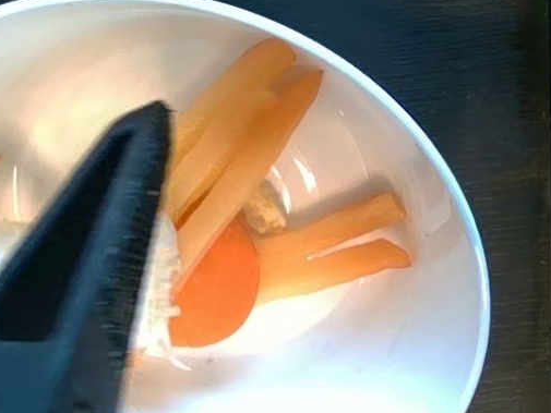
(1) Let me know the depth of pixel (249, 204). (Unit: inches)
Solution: 6.1 inches.
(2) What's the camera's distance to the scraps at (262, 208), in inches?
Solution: 6.2 inches.
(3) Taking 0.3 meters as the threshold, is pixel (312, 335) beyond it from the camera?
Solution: Nope.
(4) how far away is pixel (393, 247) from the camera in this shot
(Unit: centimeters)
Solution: 14.9 centimeters.
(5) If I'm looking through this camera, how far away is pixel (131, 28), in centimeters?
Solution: 14.4 centimeters.
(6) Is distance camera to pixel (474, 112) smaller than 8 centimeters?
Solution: Nope.
